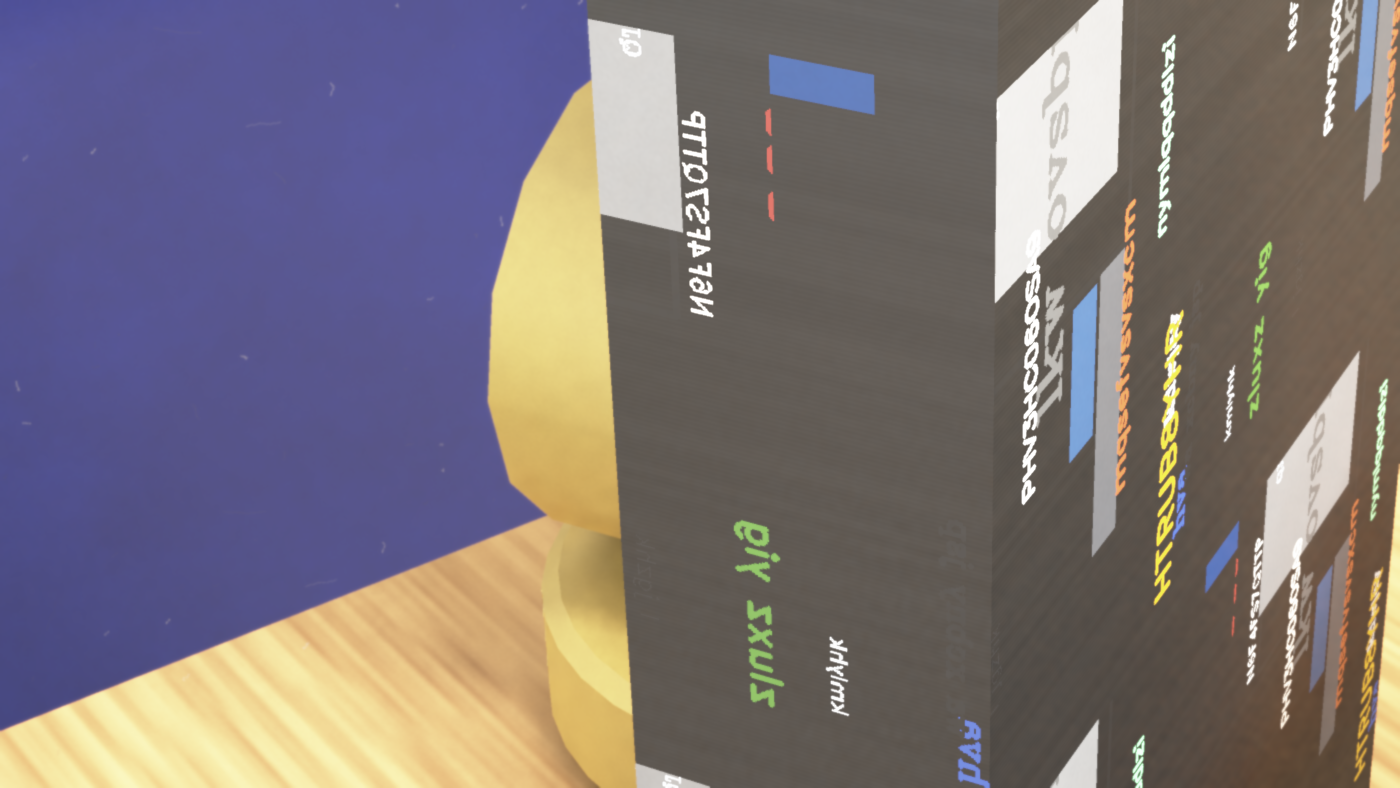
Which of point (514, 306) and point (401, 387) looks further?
point (401, 387)

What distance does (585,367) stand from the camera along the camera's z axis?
63.0 centimetres

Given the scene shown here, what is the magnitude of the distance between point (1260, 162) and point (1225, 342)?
0.03 m

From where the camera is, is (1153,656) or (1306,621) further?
(1306,621)

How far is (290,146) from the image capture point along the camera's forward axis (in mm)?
958

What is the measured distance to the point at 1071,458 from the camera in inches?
15.91

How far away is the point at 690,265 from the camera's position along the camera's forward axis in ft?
1.27

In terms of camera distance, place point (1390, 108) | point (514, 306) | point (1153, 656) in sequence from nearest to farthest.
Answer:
point (1153, 656), point (1390, 108), point (514, 306)

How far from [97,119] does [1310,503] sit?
1.630ft

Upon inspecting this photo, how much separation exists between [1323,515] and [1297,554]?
0.52 inches

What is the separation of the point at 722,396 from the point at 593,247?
23.7 cm

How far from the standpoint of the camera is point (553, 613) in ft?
2.23

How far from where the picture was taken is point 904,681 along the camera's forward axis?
40.3cm

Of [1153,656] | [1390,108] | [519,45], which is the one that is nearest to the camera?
[1153,656]

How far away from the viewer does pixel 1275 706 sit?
529 mm

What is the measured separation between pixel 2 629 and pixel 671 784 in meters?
0.58

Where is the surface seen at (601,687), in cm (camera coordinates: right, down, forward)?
(-2.1, 6.3, 65.6)

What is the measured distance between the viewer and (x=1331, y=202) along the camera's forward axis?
488 millimetres

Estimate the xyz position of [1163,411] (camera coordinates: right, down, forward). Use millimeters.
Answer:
(66, 2, 435)

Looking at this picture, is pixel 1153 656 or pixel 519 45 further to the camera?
pixel 519 45

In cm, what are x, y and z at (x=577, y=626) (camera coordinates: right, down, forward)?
(-2.7, 5.1, 67.0)

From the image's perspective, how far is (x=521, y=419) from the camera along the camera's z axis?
0.64 meters

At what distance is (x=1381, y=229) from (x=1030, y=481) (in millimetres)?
153
